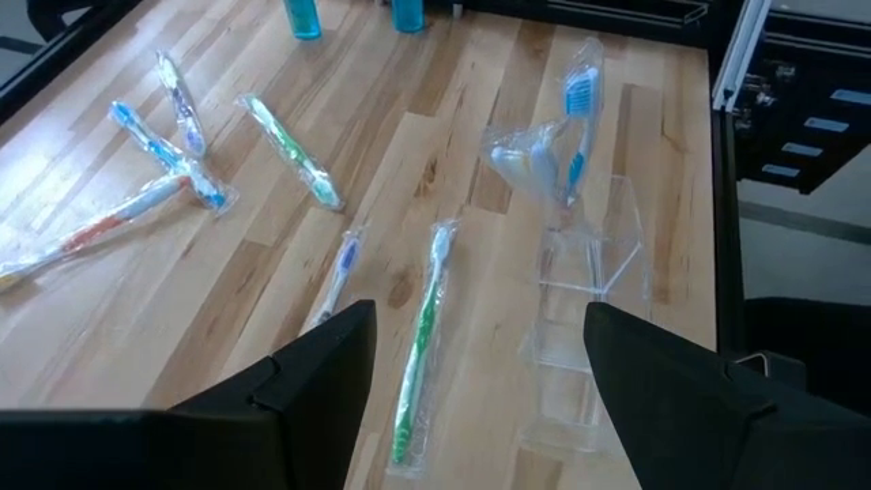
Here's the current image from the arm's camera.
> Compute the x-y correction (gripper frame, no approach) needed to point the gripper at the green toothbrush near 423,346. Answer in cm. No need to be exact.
2 cm left, 13 cm down
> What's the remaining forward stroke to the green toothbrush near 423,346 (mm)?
196 mm
